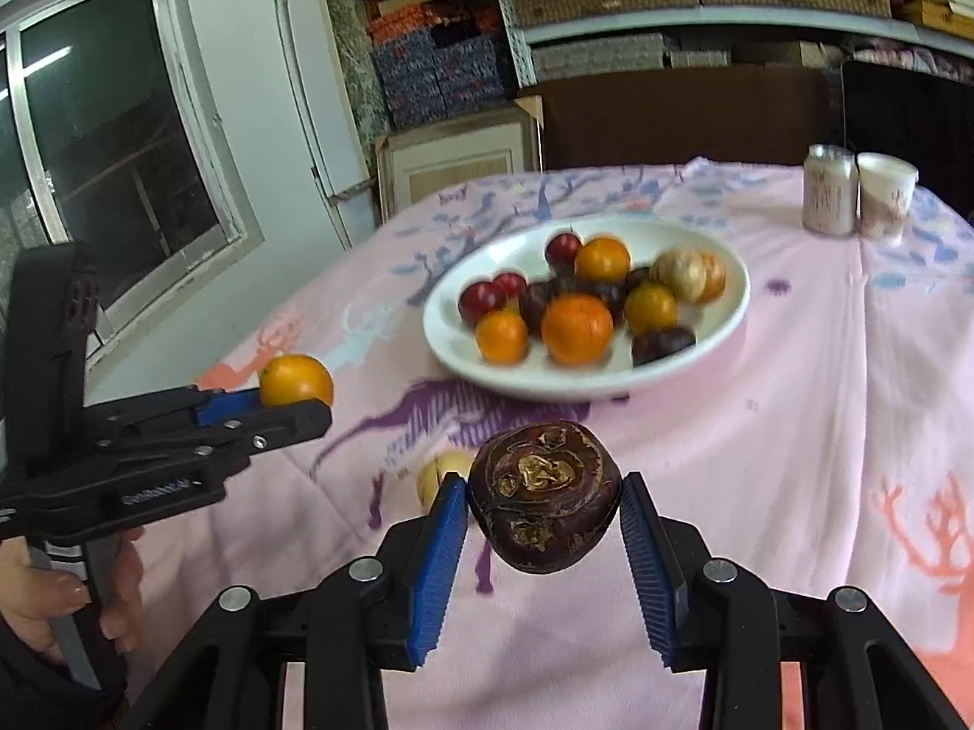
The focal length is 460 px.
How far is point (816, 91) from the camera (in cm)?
84.6
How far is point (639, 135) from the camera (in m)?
1.130
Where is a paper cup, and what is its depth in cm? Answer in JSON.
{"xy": [888, 179], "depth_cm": 32.9}
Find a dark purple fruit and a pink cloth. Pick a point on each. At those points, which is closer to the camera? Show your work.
Dark purple fruit: pixel (544, 485), depth ≈ 11.3 cm
Pink cloth: pixel (896, 398), depth ≈ 22.5 cm
Comparison: 11.3 < 22.5
Closer to the camera: dark purple fruit
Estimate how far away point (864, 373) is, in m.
0.250
